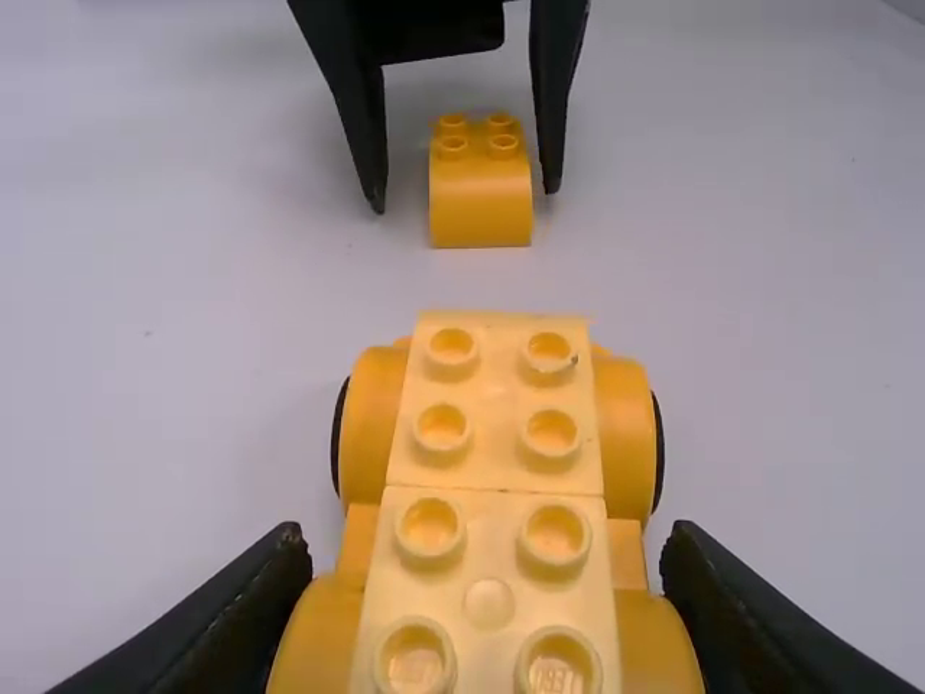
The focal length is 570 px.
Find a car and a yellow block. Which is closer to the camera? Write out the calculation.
Car: at (499, 420), depth ≈ 8.7 cm
Yellow block: at (480, 203), depth ≈ 17.4 cm
Depths: 8.7 < 17.4
Closer to the camera: car
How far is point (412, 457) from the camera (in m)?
0.083
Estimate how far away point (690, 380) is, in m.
0.145
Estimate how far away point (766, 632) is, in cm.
6.2
